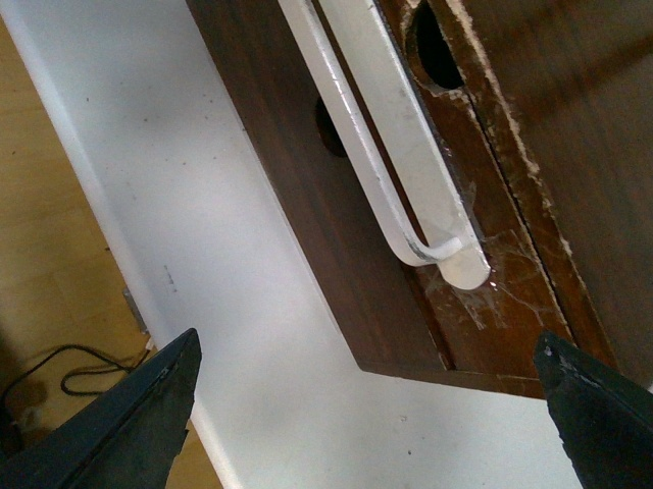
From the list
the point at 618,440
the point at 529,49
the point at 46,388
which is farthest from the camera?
the point at 46,388

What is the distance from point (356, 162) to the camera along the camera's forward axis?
18.5 cm

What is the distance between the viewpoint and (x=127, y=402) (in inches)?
2.83

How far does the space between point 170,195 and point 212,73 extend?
111 mm

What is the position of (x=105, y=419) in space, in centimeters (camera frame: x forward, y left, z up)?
(6.8, 3.7, -2.9)

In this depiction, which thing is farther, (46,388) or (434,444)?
(46,388)

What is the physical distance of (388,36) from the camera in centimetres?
18.3

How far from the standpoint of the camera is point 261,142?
319 mm

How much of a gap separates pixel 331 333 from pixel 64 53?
0.942 feet

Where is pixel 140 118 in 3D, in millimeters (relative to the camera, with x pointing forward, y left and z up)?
(299, 138, 97)

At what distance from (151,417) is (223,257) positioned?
239 millimetres

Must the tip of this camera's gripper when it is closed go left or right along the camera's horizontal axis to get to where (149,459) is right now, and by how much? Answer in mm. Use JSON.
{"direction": "left", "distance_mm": 42}

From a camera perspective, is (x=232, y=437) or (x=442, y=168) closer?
(x=442, y=168)

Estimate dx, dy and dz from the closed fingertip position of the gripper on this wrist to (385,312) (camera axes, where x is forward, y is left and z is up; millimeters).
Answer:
(170, -31, -19)

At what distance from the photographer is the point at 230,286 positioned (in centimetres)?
30.8

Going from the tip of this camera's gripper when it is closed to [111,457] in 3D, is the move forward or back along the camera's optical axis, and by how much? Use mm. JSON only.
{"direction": "back", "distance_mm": 35}

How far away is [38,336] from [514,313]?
968mm

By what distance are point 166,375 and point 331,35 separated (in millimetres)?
179

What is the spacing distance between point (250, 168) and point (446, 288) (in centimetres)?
19.0

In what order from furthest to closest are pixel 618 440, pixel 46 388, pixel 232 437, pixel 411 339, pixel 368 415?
pixel 46 388 > pixel 368 415 > pixel 232 437 > pixel 411 339 > pixel 618 440

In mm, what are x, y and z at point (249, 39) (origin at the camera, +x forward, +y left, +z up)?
(273, 52, 143)

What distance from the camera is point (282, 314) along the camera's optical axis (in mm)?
323

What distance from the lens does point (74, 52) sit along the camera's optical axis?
11.28 inches

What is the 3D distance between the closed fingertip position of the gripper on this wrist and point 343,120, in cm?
11.3

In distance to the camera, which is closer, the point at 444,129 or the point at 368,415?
the point at 444,129

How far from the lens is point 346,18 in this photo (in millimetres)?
190

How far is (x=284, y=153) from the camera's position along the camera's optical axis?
29.7 cm
